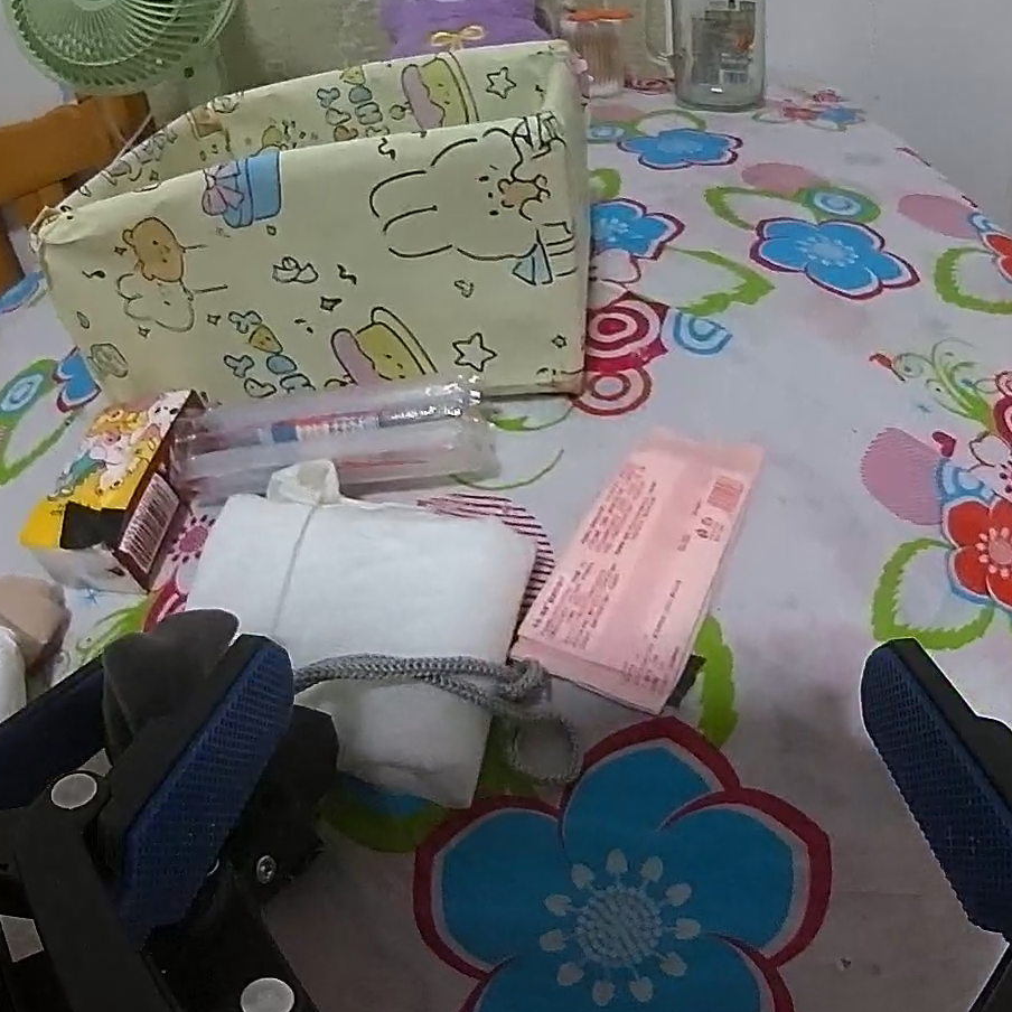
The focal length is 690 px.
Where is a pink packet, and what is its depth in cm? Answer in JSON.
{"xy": [622, 602], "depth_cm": 16.5}
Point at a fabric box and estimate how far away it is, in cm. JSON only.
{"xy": [367, 224], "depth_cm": 18.7}
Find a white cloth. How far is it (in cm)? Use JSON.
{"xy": [317, 572], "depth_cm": 15.7}
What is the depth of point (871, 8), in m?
0.543
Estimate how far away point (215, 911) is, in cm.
6.9
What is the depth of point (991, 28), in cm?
53.7
